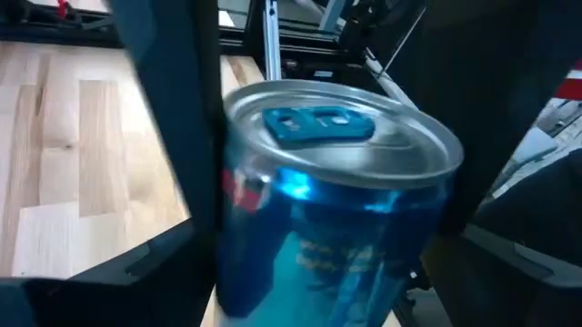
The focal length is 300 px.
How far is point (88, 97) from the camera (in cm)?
37.5
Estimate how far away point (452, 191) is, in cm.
6.5
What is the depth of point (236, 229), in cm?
6.5
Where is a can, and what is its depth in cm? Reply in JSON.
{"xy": [342, 162], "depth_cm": 5.8}
